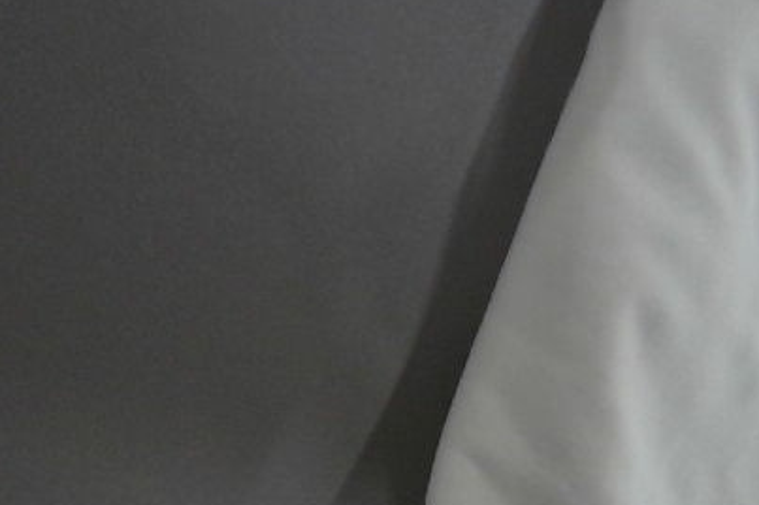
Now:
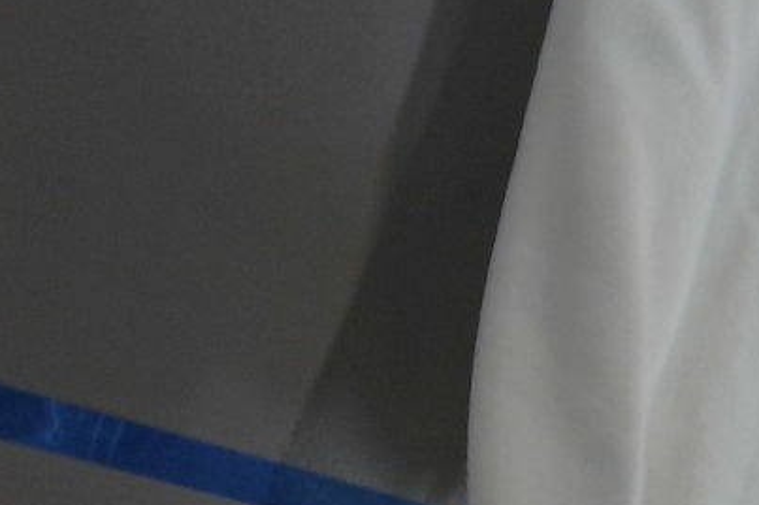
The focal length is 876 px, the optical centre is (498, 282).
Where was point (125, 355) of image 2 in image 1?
out of view
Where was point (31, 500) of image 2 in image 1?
out of view
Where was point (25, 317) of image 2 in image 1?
out of view
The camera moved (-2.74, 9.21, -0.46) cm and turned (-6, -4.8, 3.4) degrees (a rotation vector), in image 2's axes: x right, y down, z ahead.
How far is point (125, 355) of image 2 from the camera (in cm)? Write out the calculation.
In image 1: out of view, so can't triangulate
Estimated depth ≈ 16.2 cm
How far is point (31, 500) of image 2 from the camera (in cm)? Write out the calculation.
In image 1: out of view, so can't triangulate
Estimated depth ≈ 16.3 cm
